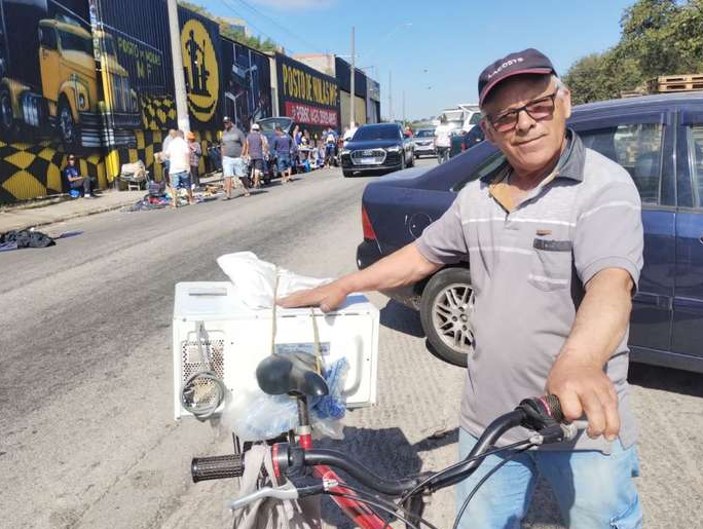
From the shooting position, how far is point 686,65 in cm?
3483

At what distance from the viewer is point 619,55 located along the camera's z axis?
1406 inches

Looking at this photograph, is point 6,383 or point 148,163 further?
point 148,163

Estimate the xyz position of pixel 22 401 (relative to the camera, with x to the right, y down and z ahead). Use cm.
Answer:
(-219, 91, 428)

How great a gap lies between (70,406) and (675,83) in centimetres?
723

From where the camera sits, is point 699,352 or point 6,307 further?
point 6,307

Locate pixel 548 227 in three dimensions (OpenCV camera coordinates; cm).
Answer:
(52, -10, 170)

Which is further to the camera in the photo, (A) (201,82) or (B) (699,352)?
(A) (201,82)

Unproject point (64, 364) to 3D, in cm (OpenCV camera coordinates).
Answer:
(-220, 76, 493)

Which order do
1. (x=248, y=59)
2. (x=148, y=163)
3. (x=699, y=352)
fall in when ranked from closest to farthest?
(x=699, y=352) < (x=148, y=163) < (x=248, y=59)

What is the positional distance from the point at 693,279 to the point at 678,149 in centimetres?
76

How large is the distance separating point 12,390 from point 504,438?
379 centimetres

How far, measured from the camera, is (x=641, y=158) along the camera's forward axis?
12.6ft

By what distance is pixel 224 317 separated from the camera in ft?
6.61

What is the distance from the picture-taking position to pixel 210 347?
2.03 metres

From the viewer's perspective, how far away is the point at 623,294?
151 cm

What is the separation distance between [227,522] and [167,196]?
1589cm

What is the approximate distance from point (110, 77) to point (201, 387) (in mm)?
20806

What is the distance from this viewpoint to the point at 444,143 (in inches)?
924

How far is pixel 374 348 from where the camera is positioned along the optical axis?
216 centimetres

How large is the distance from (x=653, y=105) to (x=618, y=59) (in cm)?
3710

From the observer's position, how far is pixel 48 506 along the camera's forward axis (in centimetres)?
307

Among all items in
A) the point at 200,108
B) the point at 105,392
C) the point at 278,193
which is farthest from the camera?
the point at 200,108
